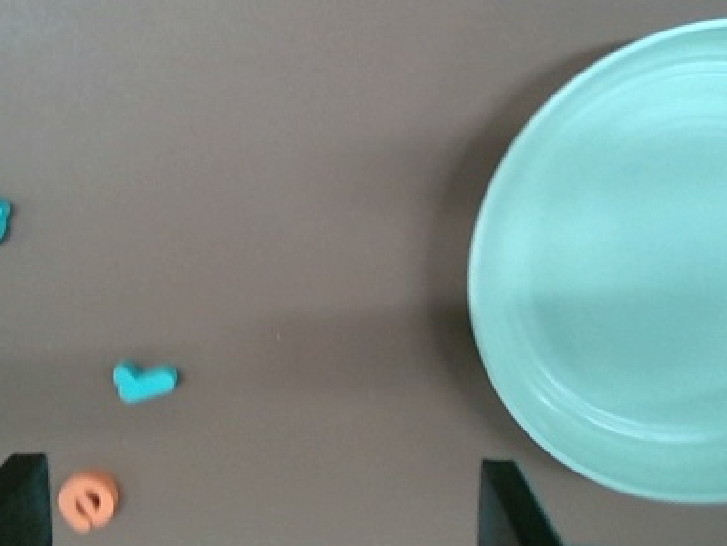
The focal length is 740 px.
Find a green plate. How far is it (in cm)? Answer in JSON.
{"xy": [697, 262], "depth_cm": 31.0}
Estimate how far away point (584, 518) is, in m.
0.336
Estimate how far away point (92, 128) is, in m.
0.309
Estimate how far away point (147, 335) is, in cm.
32.6
